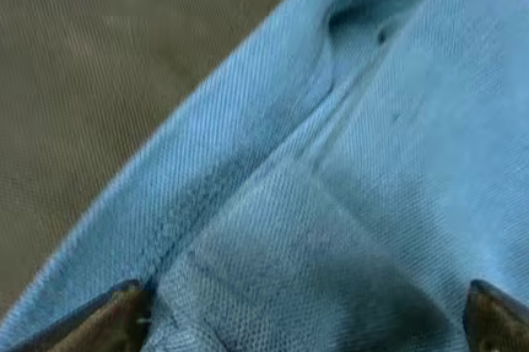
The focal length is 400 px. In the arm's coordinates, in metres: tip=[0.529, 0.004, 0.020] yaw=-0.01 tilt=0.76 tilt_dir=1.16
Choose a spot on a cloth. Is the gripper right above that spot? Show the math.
Cloth: at (394, 160)
Where the gripper would land: (298, 297)
Error right in the image ~ 0.031 m
Error up in the image ~ 0.038 m
Image right, in the arm's axes = (cos(yaw), sin(yaw)) = (cos(-0.01), sin(-0.01)) = (1.000, -0.010)
Image up, in the arm's axes = (-sin(yaw), cos(yaw)) = (0.010, 1.000)
Move = error right * image right + error up * image up = 0.031 * (1.000, -0.010) + 0.038 * (0.010, 1.000) = (0.031, 0.038) m
Target = tip + move = (0.529, 0.004) + (0.031, 0.038) = (0.560, 0.042) m
Distance to move = sqrt(0.031**2 + 0.038**2) = 0.049 m
Lined up (within 0.02 m)? 0.049 >= 0.02, so no
